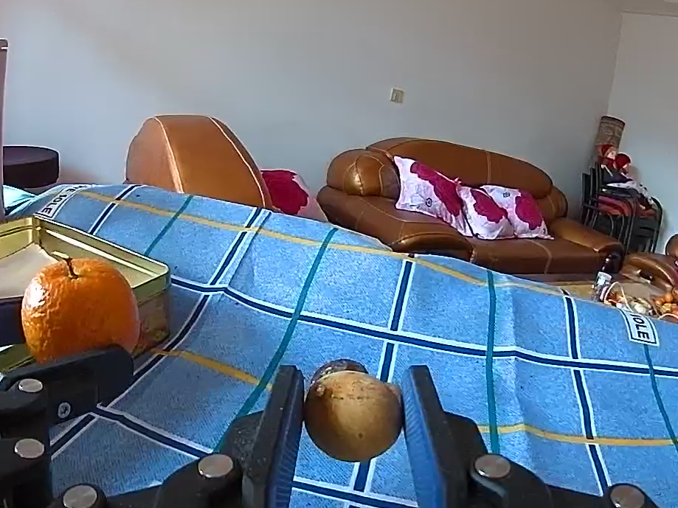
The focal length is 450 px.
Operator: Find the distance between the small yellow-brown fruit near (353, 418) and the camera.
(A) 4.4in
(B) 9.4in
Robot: A
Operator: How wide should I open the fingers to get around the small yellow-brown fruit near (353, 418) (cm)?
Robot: 2.7cm
